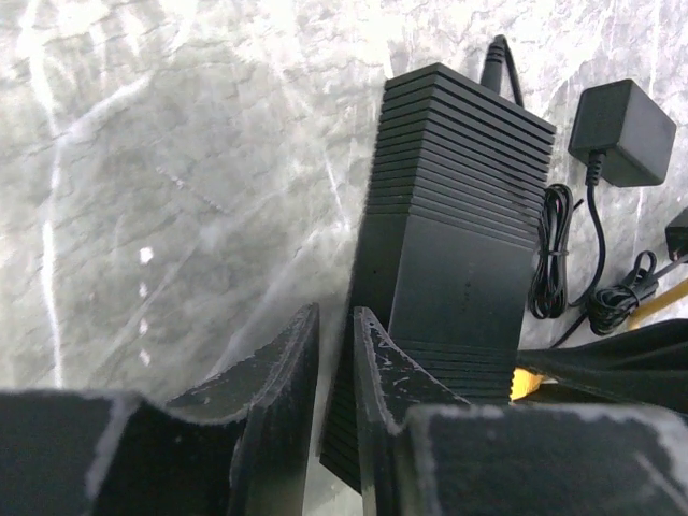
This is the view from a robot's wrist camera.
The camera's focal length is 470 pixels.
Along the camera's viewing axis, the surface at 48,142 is 5 in out.
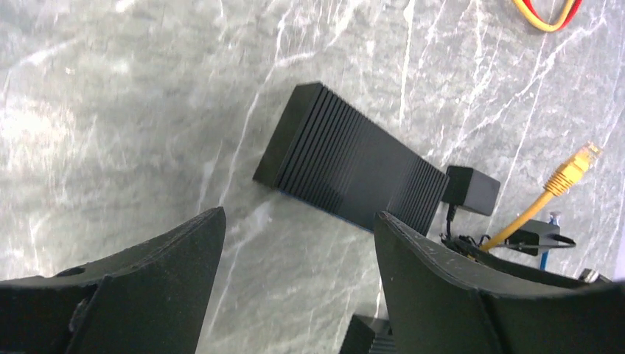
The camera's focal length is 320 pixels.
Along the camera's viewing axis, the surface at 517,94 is 13 in out.
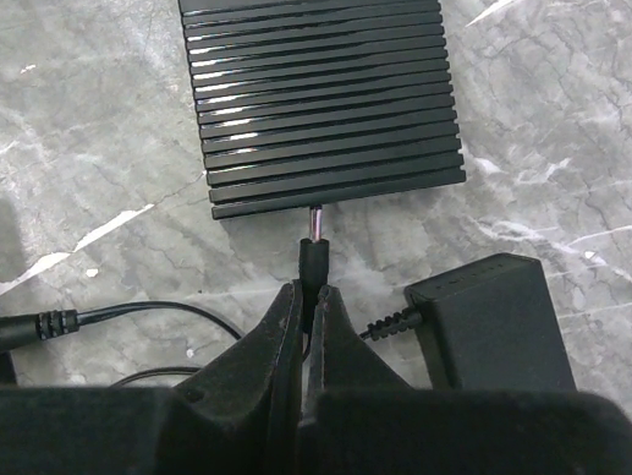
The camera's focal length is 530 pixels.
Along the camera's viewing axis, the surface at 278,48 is 5 in out.
